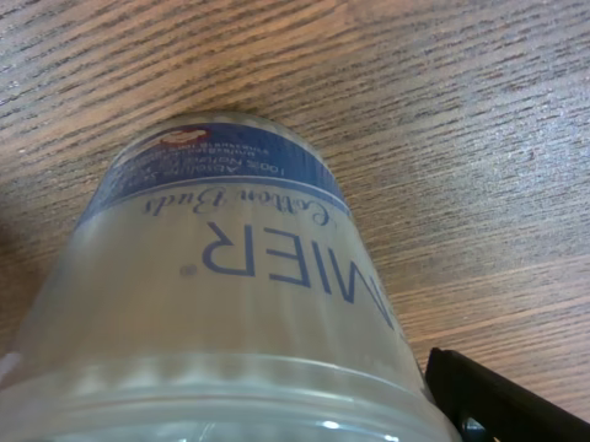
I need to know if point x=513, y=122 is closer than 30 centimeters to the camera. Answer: yep
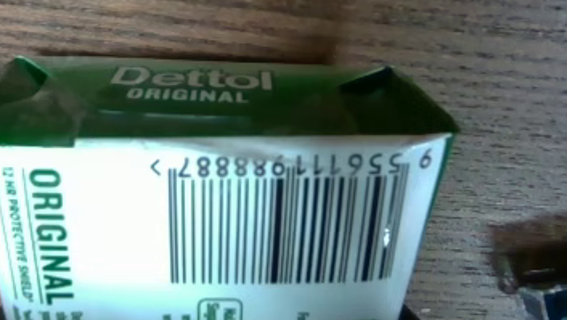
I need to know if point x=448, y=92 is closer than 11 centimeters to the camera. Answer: yep
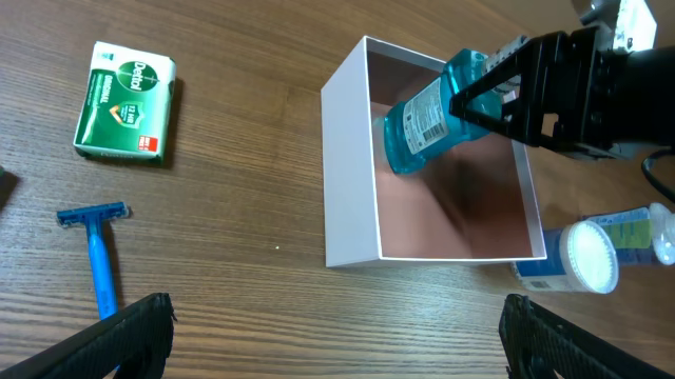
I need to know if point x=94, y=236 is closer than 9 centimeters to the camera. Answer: nope
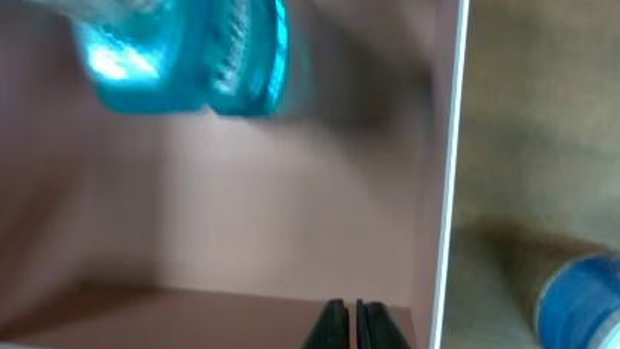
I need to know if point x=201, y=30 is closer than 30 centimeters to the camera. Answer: yep
